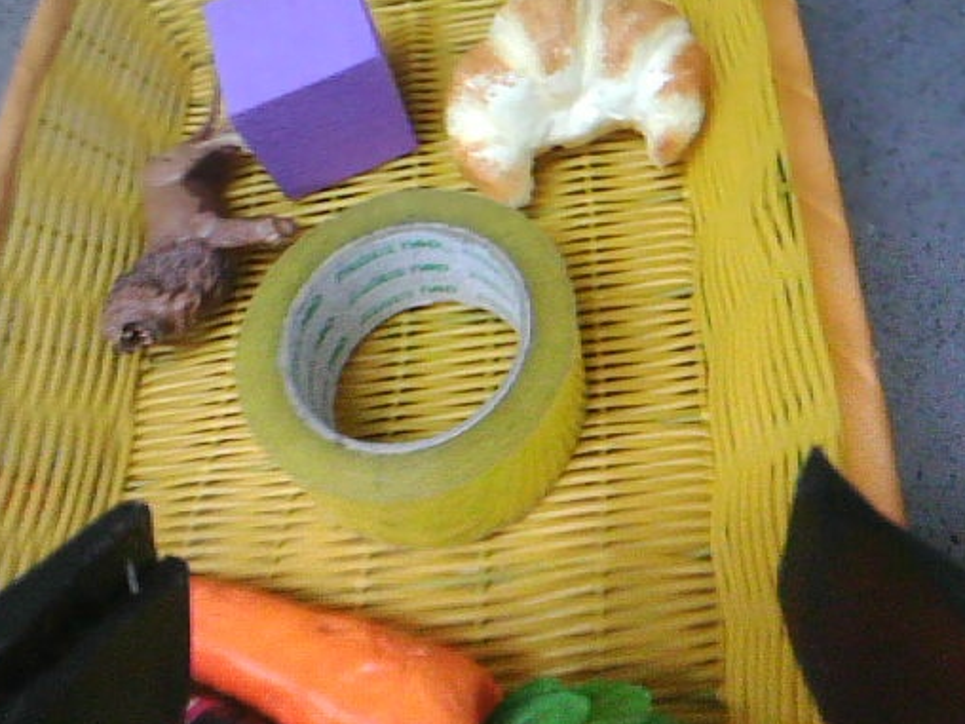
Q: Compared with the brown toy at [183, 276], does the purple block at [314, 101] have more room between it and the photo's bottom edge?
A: yes
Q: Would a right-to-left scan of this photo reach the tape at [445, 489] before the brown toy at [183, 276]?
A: yes
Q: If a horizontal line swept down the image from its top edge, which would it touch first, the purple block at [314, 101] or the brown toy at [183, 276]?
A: the purple block
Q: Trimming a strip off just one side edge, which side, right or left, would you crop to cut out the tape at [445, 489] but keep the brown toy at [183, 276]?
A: right
